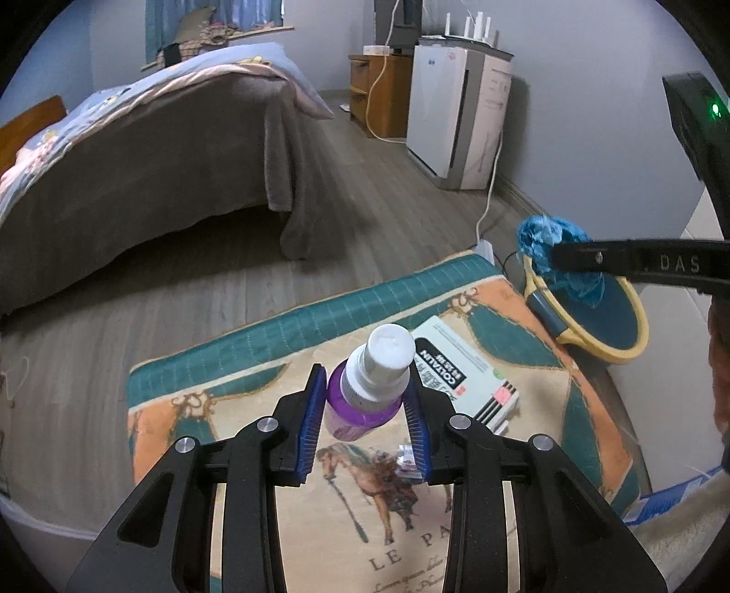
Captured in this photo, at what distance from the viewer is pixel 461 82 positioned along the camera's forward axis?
2.201 ft

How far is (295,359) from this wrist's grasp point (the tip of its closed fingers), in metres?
0.164

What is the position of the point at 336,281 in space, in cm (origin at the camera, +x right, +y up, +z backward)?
(-7.0, 4.7, -67.2)

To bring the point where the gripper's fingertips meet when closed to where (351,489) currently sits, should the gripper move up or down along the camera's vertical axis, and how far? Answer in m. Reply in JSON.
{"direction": "down", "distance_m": 0.130}

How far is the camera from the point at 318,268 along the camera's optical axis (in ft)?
2.291

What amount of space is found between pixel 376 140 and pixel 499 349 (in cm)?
141.5

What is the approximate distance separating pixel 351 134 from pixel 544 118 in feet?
3.567

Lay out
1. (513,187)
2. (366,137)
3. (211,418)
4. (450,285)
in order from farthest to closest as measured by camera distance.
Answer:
(366,137), (513,187), (450,285), (211,418)

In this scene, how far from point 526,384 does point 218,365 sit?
0.331 metres

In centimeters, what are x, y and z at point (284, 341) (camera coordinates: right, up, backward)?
(-8.5, -4.2, -28.4)

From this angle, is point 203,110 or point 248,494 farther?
point 203,110

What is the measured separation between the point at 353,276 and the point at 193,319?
0.409 meters

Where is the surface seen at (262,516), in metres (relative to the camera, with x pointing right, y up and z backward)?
(-0.021, -0.043, -0.041)

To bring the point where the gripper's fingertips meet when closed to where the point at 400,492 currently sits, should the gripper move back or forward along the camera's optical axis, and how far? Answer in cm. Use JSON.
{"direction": "forward", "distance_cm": 7.4}

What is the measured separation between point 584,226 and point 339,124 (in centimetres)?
155.5

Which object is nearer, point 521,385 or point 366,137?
point 521,385

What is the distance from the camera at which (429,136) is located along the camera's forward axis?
0.963m

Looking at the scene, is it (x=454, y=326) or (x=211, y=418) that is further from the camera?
(x=454, y=326)

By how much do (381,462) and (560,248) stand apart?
22.2 cm

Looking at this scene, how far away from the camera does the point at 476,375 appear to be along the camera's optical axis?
0.832 ft

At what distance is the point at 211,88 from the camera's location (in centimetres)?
40.2

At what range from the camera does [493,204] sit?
96.2 centimetres

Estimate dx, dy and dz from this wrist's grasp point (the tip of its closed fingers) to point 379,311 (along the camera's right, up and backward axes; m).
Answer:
(0.016, 0.024, -0.181)

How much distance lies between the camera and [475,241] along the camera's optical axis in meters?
0.799

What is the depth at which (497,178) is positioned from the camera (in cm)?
100.3

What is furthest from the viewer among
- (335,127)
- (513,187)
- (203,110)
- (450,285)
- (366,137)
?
(335,127)

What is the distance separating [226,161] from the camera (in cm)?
51.4
